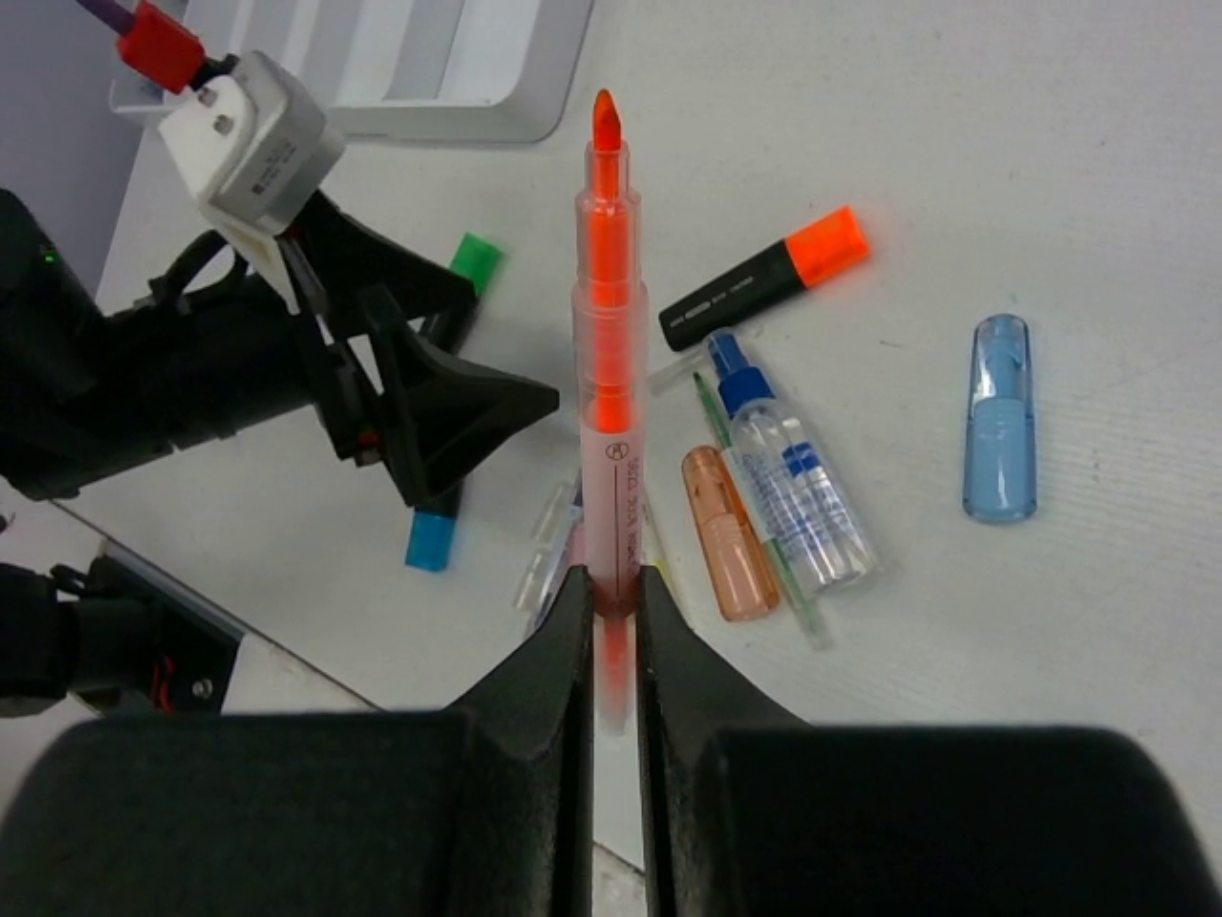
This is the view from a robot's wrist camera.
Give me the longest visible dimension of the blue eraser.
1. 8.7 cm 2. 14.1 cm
1

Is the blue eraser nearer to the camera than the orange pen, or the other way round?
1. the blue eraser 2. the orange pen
2

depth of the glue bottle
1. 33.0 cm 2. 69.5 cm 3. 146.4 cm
1

